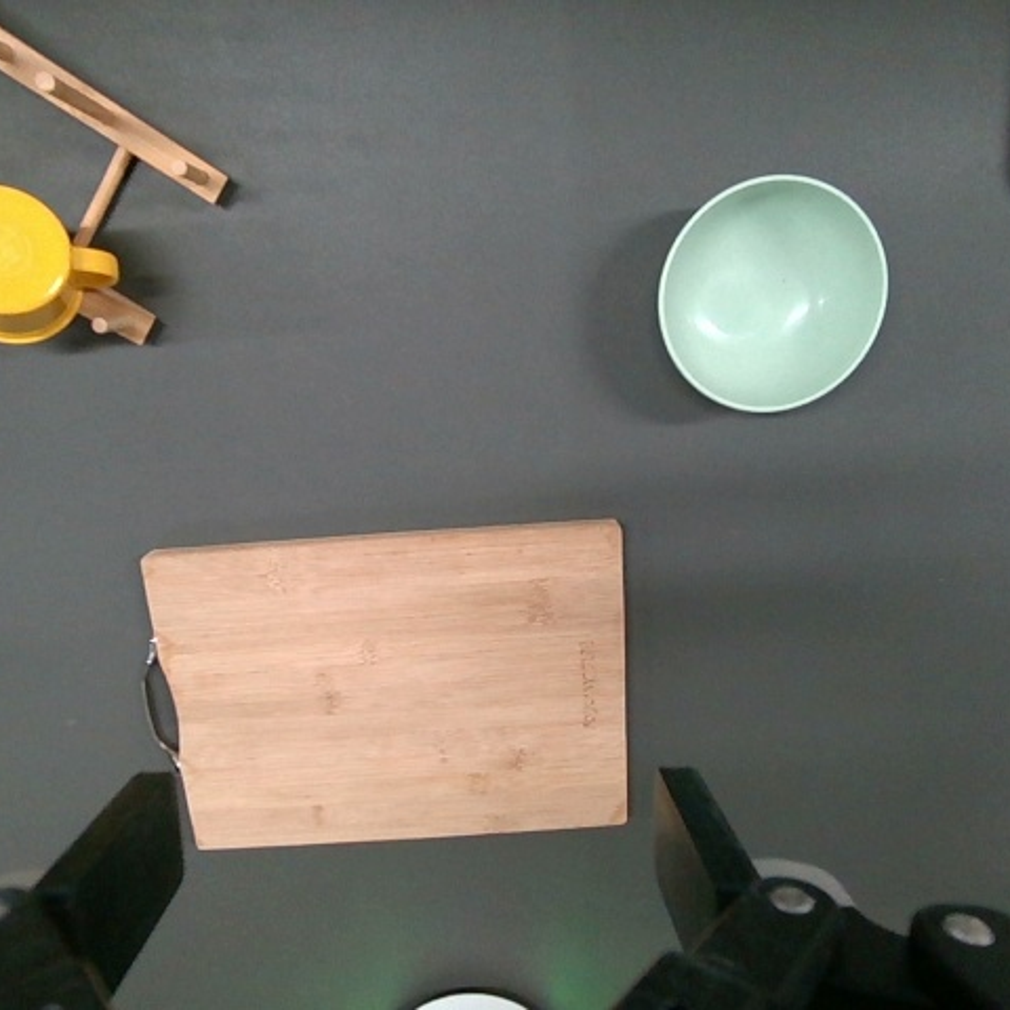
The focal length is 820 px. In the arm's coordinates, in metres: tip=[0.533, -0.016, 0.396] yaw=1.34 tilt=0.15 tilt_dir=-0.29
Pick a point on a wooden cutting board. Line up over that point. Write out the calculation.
Wooden cutting board: pixel (392, 684)
Going straight down, the gripper lands at: (460, 464)
Offset right in the image ≈ -0.052 m
Offset up in the image ≈ -0.158 m
Image right, in the arm's axes = (cos(yaw), sin(yaw)) = (cos(1.34), sin(1.34)) = (0.229, 0.973)
Image up, in the arm's axes = (-sin(yaw), cos(yaw)) = (-0.973, 0.229)
Move = offset right × image right + offset up × image up = -0.052 × (0.229, 0.973) + (-0.158) × (-0.973, 0.229) = (0.142, -0.087) m
New position = tip + move = (0.533, -0.016) + (0.142, -0.087) = (0.675, -0.103) m
Distance to move = √(0.142² + (-0.087)²) = 0.167 m
Lined up before the move (within 0.02 m)? 0.167 ≥ 0.02, so no
